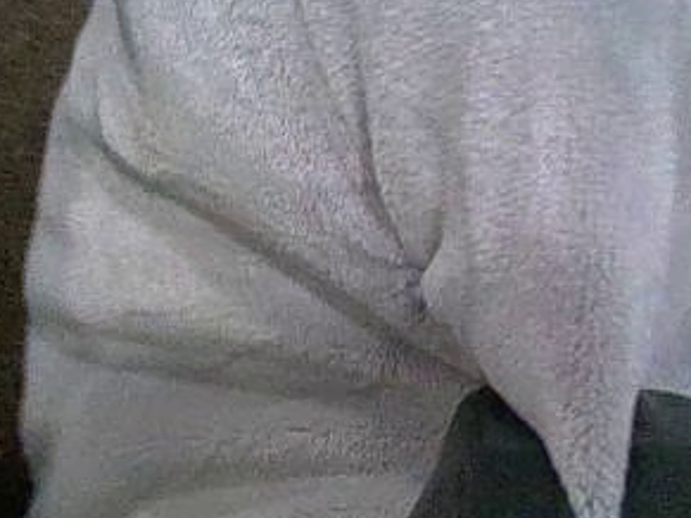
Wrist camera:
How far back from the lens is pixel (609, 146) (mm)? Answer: 85 mm
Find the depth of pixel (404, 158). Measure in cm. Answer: 9.4 cm
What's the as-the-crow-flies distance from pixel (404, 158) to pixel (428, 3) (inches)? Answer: 0.6 in
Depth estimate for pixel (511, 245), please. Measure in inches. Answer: 3.3 in
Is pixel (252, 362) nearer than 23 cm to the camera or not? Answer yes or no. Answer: yes
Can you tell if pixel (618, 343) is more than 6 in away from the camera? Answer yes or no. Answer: no
